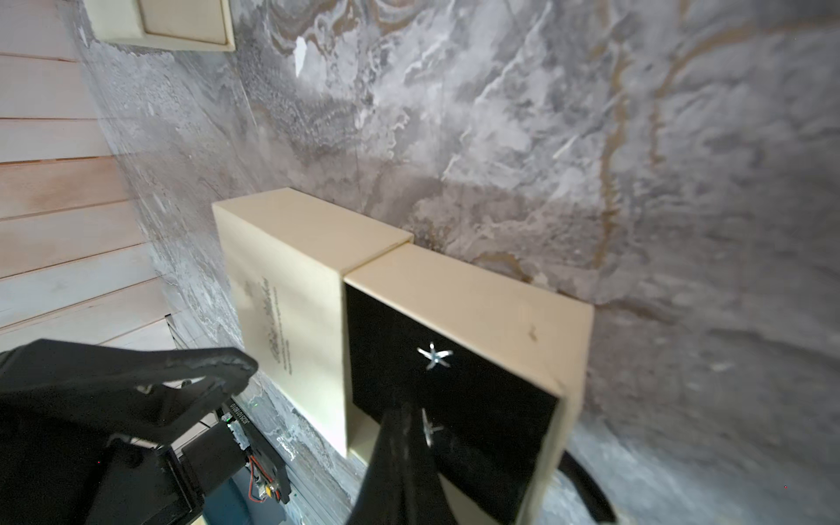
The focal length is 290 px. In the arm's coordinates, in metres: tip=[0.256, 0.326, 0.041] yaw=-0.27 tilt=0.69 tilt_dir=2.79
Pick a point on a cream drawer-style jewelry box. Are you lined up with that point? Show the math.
Cream drawer-style jewelry box: at (290, 253)
Where the gripper would land if lowered vertically: (450, 374)
Offset right in the picture ≈ -0.040 m
Offset up in the picture ≈ 0.048 m
Picture right, in the arm's axes = (cos(yaw), sin(yaw)) = (cos(-0.27), sin(-0.27)) = (0.964, -0.267)
Picture up, in the arm's axes = (-sin(yaw), cos(yaw)) = (0.267, 0.964)
Move = offset right × picture right + offset up × picture up = -0.040 × (0.964, -0.267) + 0.048 × (0.267, 0.964) = (-0.026, 0.057) m
Target = tip + move = (0.256, 0.326) + (-0.026, 0.057) = (0.230, 0.383) m
Distance to move = √((-0.026)² + 0.057²) = 0.063 m
Lined up (within 0.02 m)? 0.063 ≥ 0.02, so no
